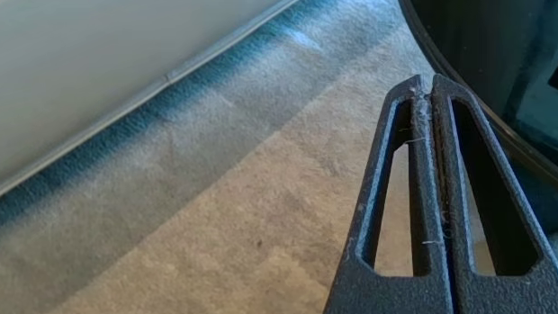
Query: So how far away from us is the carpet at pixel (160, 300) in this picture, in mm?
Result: I'd say 895mm.
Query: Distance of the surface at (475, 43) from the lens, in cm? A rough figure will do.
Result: It's 56cm away.
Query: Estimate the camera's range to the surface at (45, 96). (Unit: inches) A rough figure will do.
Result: Looks like 33in.
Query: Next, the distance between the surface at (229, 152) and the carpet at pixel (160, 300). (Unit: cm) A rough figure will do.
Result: Close to 30cm.
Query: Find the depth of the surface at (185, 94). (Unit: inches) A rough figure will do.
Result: That's 48in.
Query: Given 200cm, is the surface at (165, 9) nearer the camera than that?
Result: yep
